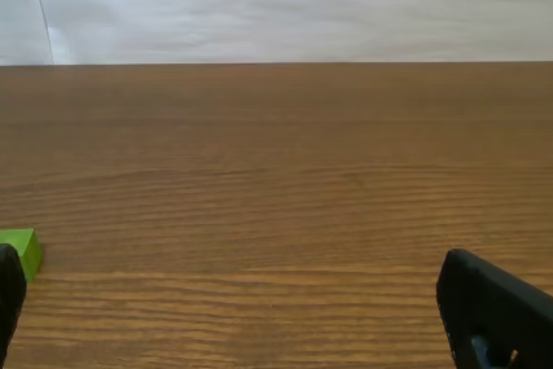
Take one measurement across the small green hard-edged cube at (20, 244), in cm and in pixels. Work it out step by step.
True size: about 3.6 cm
Edges: (5, 229), (39, 264)
Apparent size = sqrt((39 - 5)^2 + (264 - 229)^2) = 49 px
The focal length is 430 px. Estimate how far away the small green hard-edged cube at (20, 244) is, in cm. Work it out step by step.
Depth = focal length * true size / apparent size = 430 * 3.6 / 49 = 31.6 cm
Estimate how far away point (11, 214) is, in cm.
36.0
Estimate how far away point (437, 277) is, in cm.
30.6
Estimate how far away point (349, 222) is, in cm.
35.4
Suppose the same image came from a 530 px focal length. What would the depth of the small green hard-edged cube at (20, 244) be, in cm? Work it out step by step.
Depth = focal length * true size / apparent size = 530 * 3.6 / 49 = 38.9 cm
